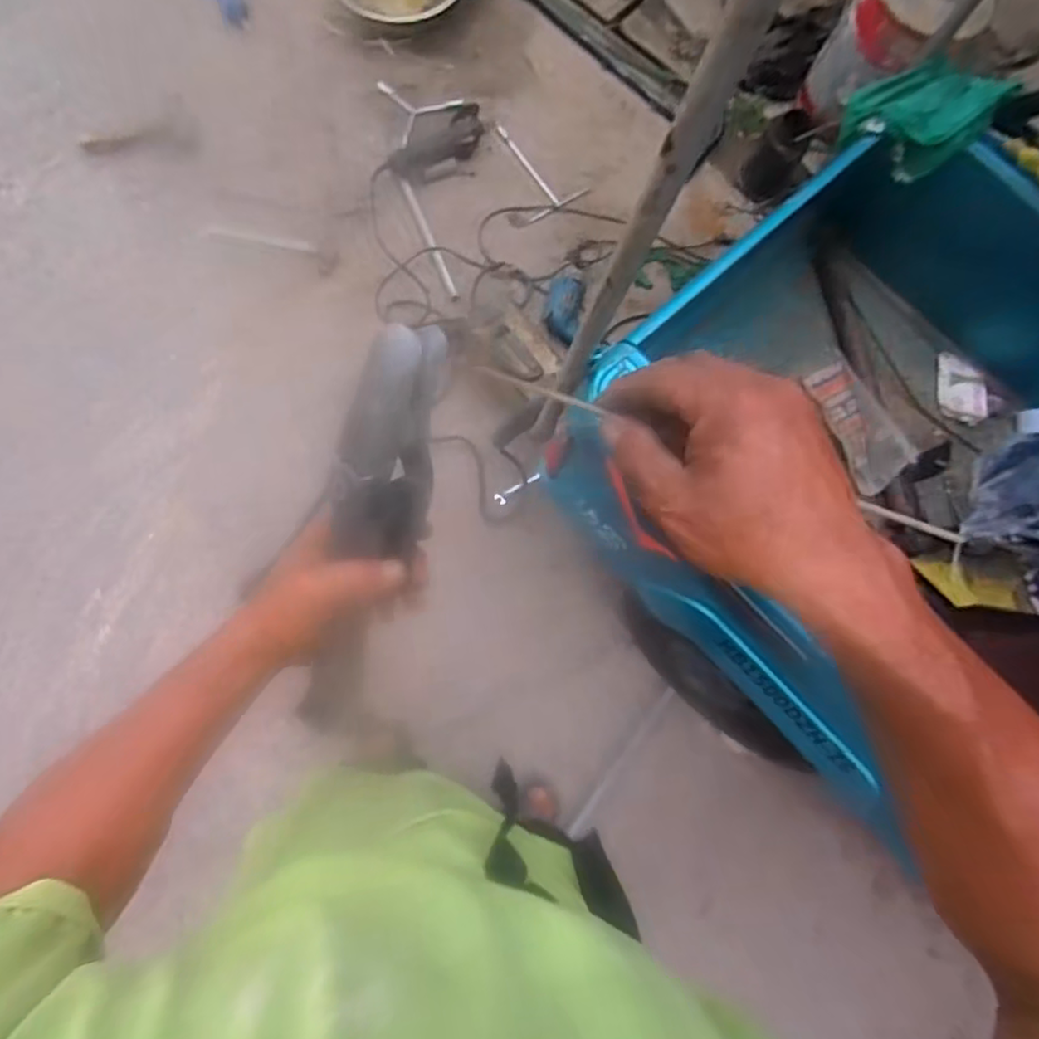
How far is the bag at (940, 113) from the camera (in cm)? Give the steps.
Edge pixels: (893, 176), (1020, 85)
Real size: about 25.1 cm
Size in pixels = sqrt((1020 - 893)^2 + (176 - 85)^2) = 156 px
Focal length: about 650 px
Distance = focal length * real size / size in pixels = 650 * 25.1 / 156 = 104.6 cm
